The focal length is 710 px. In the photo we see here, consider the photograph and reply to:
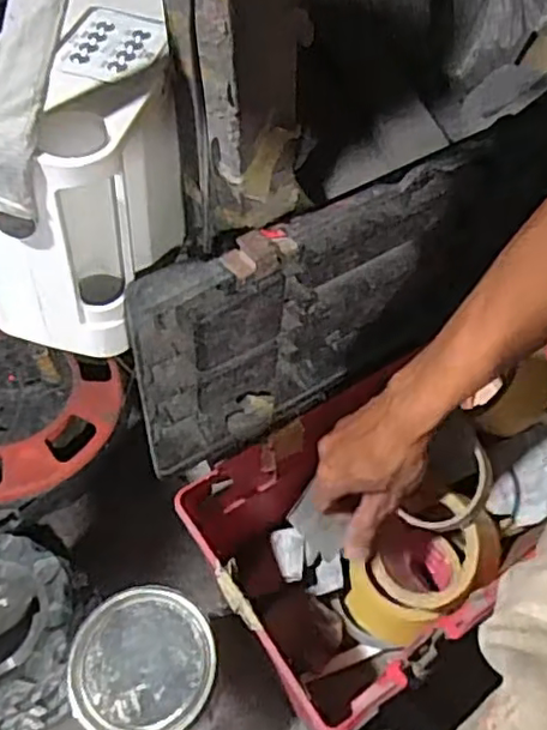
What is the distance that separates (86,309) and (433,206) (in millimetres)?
247

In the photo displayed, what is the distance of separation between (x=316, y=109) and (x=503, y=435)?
669 millimetres

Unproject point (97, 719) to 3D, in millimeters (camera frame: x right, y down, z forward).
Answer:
(-115, 231, 483)

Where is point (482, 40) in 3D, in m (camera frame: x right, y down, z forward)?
(0.272, -0.423, 0.890)

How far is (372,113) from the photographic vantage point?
3.646 feet

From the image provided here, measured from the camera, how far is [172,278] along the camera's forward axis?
0.405 meters

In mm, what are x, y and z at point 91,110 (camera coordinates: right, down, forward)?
(-91, -128, 348)

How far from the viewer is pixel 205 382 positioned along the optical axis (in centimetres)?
49.0

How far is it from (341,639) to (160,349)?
1.036 feet

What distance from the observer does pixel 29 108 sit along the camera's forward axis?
315mm

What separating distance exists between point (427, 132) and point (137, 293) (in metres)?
0.634

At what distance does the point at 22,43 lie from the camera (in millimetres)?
311

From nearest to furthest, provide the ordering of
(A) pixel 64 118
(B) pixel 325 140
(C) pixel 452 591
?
1. (A) pixel 64 118
2. (C) pixel 452 591
3. (B) pixel 325 140

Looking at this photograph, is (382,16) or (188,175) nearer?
(188,175)

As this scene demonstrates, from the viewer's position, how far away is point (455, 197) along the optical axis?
0.495 metres

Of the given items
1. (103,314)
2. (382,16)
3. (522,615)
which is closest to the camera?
(522,615)

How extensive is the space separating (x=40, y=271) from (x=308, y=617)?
1.261 feet

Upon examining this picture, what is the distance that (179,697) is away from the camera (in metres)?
0.491

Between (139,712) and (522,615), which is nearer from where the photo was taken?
(522,615)

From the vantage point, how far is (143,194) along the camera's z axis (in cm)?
39.7

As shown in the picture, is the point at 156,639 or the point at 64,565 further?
the point at 64,565

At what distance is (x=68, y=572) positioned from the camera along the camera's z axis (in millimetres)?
619

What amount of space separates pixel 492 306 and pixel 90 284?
0.811ft
